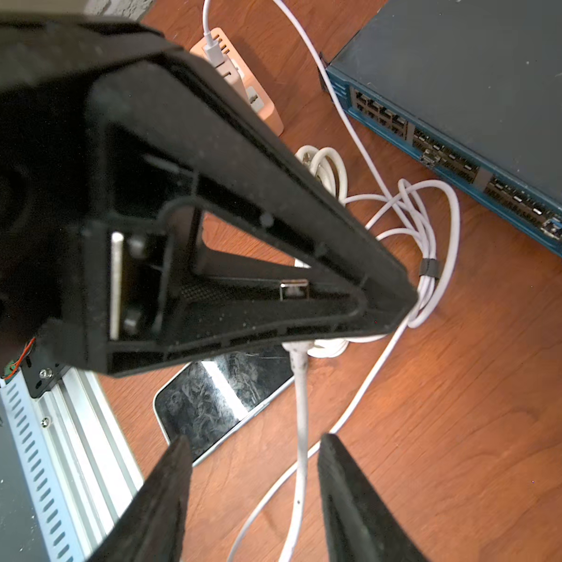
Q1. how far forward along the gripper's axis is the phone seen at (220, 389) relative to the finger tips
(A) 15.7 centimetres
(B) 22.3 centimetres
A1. A

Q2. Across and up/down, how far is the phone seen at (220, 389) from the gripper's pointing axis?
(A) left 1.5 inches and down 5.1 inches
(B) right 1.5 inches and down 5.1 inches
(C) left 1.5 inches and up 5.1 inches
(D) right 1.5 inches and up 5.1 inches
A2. A

